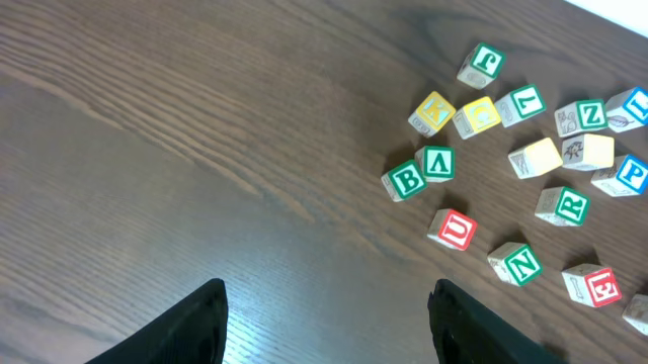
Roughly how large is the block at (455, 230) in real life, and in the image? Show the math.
True span ≈ 3.8 cm
Endpoints: (433, 219), (471, 238)
Span in the image = √((471 - 433)² + (238 - 219)²) = 42 px
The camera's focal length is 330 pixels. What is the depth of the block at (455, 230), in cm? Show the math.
Depth = focal length · true span / span in the image = 330 · 3.8 / 42 = 29.9 cm
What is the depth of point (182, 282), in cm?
32.3
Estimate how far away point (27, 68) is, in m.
0.34
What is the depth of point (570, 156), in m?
0.34
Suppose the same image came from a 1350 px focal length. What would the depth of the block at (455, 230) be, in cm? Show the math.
Depth = focal length · true span / span in the image = 1350 · 3.8 / 42 = 122.1 cm
